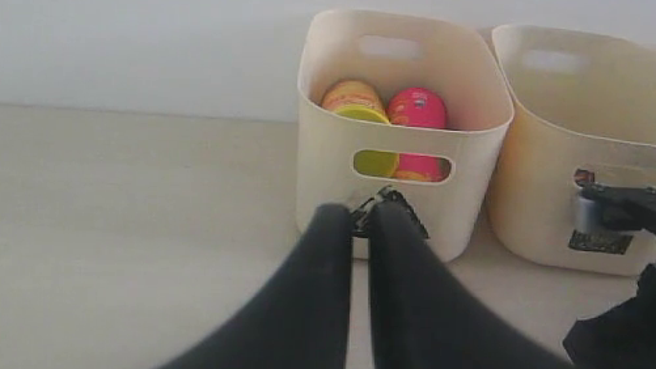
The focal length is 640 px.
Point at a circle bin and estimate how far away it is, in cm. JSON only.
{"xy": [392, 51], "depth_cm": 71.3}
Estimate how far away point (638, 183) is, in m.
0.524
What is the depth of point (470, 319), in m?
0.077
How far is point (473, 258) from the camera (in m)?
0.575
